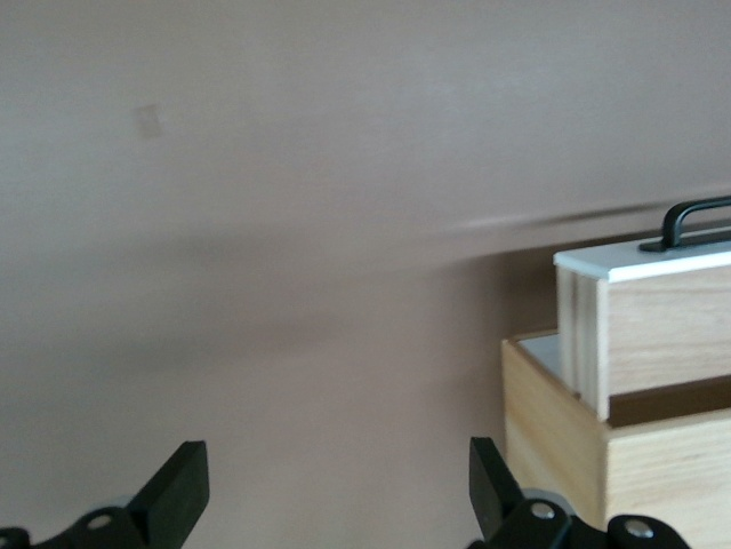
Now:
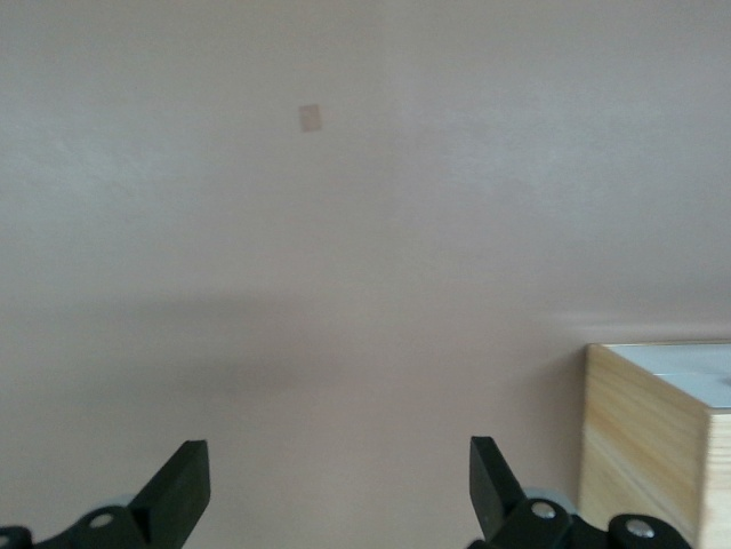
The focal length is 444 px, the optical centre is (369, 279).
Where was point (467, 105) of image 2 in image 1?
[340, 90]
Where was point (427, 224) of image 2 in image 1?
[313, 233]
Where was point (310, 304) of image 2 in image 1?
[193, 336]
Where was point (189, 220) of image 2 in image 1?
[28, 258]
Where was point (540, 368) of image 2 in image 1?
[456, 369]
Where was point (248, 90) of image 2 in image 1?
[67, 95]
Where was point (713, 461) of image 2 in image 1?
[611, 485]
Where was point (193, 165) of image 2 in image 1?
[18, 193]
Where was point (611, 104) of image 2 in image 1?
[507, 74]
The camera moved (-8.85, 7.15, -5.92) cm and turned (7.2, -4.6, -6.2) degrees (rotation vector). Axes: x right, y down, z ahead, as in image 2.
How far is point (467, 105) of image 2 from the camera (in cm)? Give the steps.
Same point in image 1: (340, 90)
Lens distortion: small
Without the rotation = (340, 90) rotated by (-7.2, 4.6, 6.2) degrees = (393, 153)
Shift in x = 393 - 467 = -74 px
Pixels from centre = 393 - 369 = 24 px
Depth = (focal length * move right - pixels from centre * move ahead) / shift = (444 * (-8.85) - 24 * (-5.92)) / (-74) = (-3929.4 - (-142.08)) / (-74) = -3787.32 / (-74) = 51.2 cm
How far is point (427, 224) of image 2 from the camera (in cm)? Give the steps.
Same point in image 1: (313, 233)
Lens distortion: small
Without the rotation = (313, 233) rotated by (-7.2, 4.6, 6.2) degrees = (351, 285)
Shift in x = 351 - 427 = -76 px
Pixels from centre = 351 - 369 = -18 px
Depth = (focal length * move right - pixels from centre * move ahead) / shift = (444 * (-8.85) - (-18) * (-5.92)) / (-76) = (-3929.4 - 106.56) / (-76) = -4035.96 / (-76) = 53.1 cm
